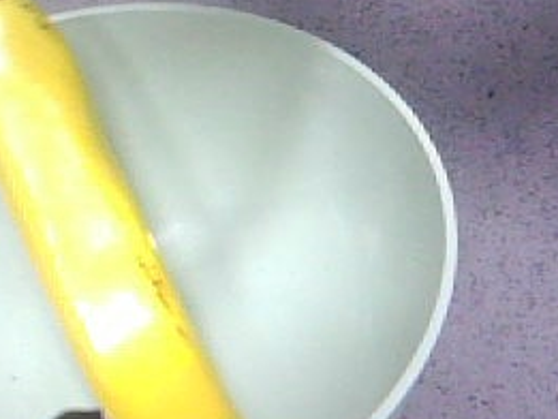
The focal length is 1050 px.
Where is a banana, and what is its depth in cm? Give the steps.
Position in the image: (146, 362)
Opposite edges: (40, 275), (147, 226)
Size in the image = sqrt((147 - 40)^2 + (275 - 226)^2) = 118 px
Real size ≈ 3.4 cm
Depth = focal length * real size / size in the image = 1050 * 3.4 / 118 = 30.3 cm
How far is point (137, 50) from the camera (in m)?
0.373
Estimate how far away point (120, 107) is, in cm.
38.1
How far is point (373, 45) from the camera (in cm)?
49.3
